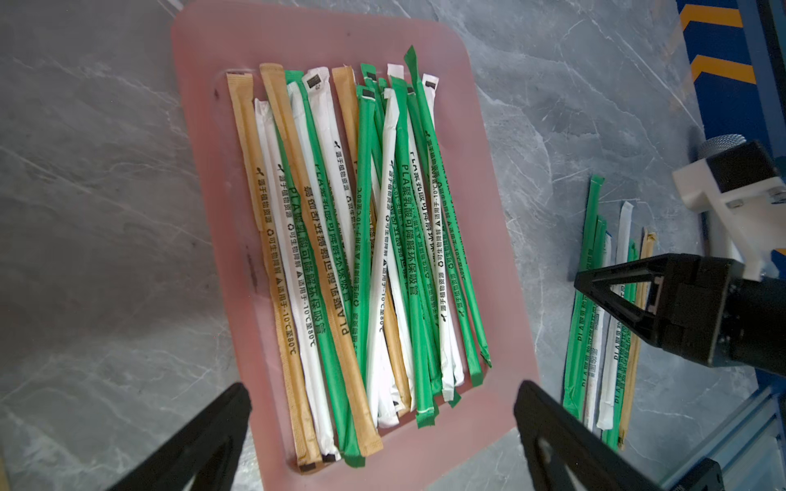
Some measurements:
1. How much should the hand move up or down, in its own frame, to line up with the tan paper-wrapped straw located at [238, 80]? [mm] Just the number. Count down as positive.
-95
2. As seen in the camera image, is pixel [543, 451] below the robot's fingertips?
yes
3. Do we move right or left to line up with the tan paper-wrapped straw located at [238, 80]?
left
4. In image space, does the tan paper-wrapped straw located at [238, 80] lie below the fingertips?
no
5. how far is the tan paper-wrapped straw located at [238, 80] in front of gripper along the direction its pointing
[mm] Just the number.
137
